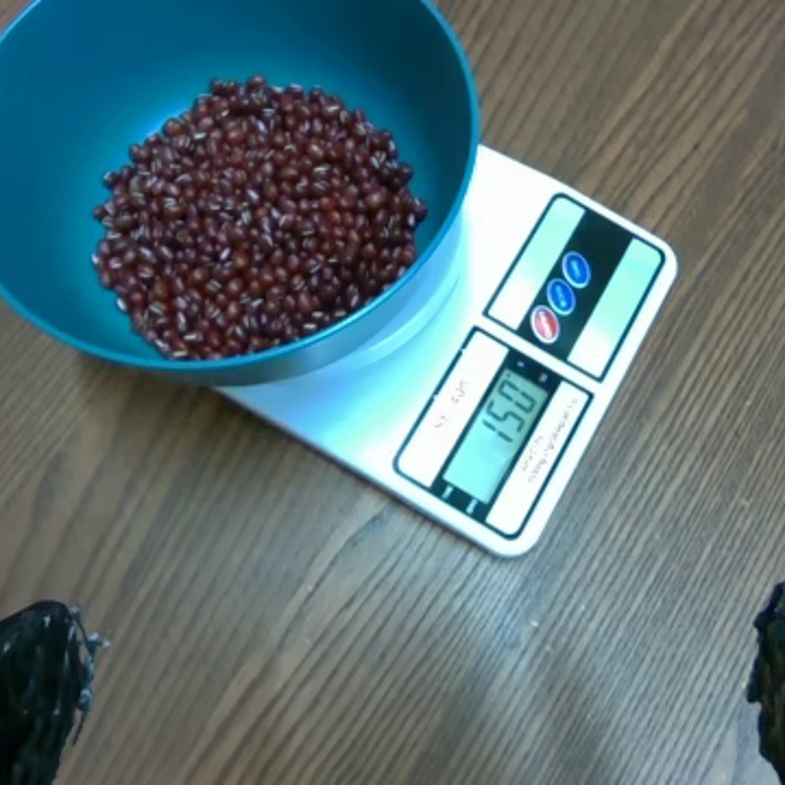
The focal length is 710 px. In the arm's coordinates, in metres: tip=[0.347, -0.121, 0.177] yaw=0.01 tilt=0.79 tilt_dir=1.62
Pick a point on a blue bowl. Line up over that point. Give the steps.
Blue bowl: pixel (22, 208)
Spot straight below the gripper: (442, 643)
Offset right in the picture ≈ -0.146 m
Offset up in the picture ≈ 0.140 m
Picture right, in the arm's axes = (cos(yaw), sin(yaw)) = (cos(0.01), sin(0.01)) = (1.000, 0.010)
Picture up, in the arm's axes = (-sin(yaw), cos(yaw)) = (-0.010, 1.000)
Move = offset right * picture right + offset up * picture up = -0.146 * (1.000, 0.010) + 0.140 * (-0.010, 1.000) = (-0.147, 0.139) m
New position = tip + move = (0.347, -0.121) + (-0.147, 0.139) = (0.200, 0.018) m
Length of the move = sqrt((-0.147)^2 + 0.139^2) = 0.202 m
Lined up already (within 0.02 m)? 0.202 >= 0.02, so no
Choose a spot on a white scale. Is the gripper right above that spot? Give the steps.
White scale: pixel (613, 328)
Spot straight below the gripper: (442, 643)
Offset right in the picture ≈ 0.070 m
Offset up in the picture ≈ 0.123 m
Picture right, in the arm's axes = (cos(yaw), sin(yaw)) = (cos(0.01), sin(0.01)) = (1.000, 0.010)
Picture up, in the arm's axes = (-sin(yaw), cos(yaw)) = (-0.010, 1.000)
Move = offset right * picture right + offset up * picture up = 0.070 * (1.000, 0.010) + 0.123 * (-0.010, 1.000) = (0.069, 0.124) m
New position = tip + move = (0.347, -0.121) + (0.069, 0.124) = (0.416, 0.003) m
Length of the move = sqrt(0.069^2 + 0.124^2) = 0.142 m
Lined up (within 0.02 m)? 0.142 >= 0.02, so no
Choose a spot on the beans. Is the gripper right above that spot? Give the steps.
Beans: pixel (258, 212)
Spot straight below the gripper: (442, 643)
Offset right in the picture ≈ -0.068 m
Offset up in the picture ≈ 0.151 m
Picture right, in the arm's axes = (cos(yaw), sin(yaw)) = (cos(0.01), sin(0.01)) = (1.000, 0.010)
Picture up, in the arm's axes = (-sin(yaw), cos(yaw)) = (-0.010, 1.000)
Move = offset right * picture right + offset up * picture up = -0.068 * (1.000, 0.010) + 0.151 * (-0.010, 1.000) = (-0.070, 0.150) m
New position = tip + move = (0.347, -0.121) + (-0.070, 0.150) = (0.277, 0.029) m
Length of the move = sqrt((-0.070)^2 + 0.150^2) = 0.166 m
Lined up (within 0.02 m)? 0.166 >= 0.02, so no
